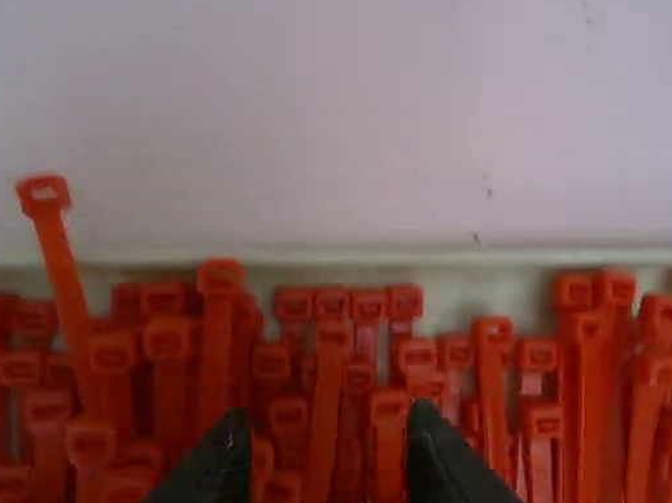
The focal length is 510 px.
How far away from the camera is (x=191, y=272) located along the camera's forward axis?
0.391 feet

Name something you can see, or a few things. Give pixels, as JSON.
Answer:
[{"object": "red cable ties", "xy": [330, 345]}]

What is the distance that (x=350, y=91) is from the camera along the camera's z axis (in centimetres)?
13.9

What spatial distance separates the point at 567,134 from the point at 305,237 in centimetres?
8.3

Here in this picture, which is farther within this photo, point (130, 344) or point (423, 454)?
point (130, 344)

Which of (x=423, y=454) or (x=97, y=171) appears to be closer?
(x=423, y=454)

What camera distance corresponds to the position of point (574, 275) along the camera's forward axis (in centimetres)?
13.4

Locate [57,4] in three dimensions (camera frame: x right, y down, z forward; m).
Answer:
(-0.073, -0.065, 0.129)

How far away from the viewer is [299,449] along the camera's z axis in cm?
12.0

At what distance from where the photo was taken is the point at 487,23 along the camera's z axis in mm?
146

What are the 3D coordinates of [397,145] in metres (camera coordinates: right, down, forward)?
(0.017, -0.029, 0.140)

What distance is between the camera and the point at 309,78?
0.137 metres

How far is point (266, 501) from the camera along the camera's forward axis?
0.376ft

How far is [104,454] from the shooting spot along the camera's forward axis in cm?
10.1

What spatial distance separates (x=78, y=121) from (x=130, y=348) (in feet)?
0.205

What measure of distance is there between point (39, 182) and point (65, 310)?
28 mm

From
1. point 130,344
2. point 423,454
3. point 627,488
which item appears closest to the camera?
point 423,454

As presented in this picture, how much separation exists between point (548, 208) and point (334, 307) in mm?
69
